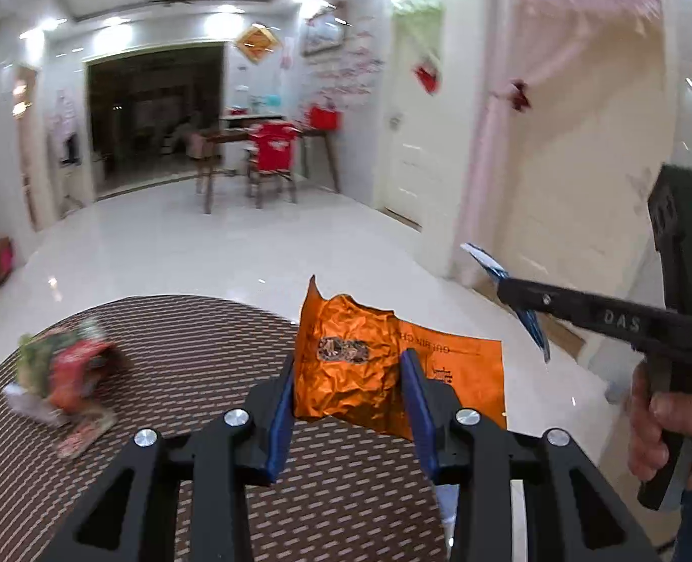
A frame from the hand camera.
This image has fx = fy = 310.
Input: Give the 3D distance separating the surface at (255, 128) and the surface at (129, 109).
[1] 1.78 m
[2] 3.16 m
[3] 5.59 m
[4] 1.01 m
Output: 2
Input: the depth at the surface at (348, 250)?
[1] 3.73 m
[2] 2.20 m
Output: 2
Input: how far away is the surface at (255, 128) from the camera in this shot
[1] 1.29 m
[2] 0.68 m
[3] 0.35 m
[4] 2.46 m
Output: 4
Input: hey which is further back, the surface at (177, 417) or the surface at (169, 202)
[1] the surface at (177, 417)
[2] the surface at (169, 202)
Output: 2
Input: Distance of the surface at (129, 109) from the lens?
[1] 3.51 m
[2] 0.45 m
[3] 1.76 m
[4] 0.89 m
Output: 1
Input: Which is further off, the surface at (572, 409) or the surface at (422, 410)?
[1] the surface at (422, 410)
[2] the surface at (572, 409)
Output: 2
Input: Say how far the surface at (177, 417) is from the surface at (422, 410).
[1] 0.08 m
[2] 0.17 m
[3] 0.25 m
[4] 0.11 m
Output: 3
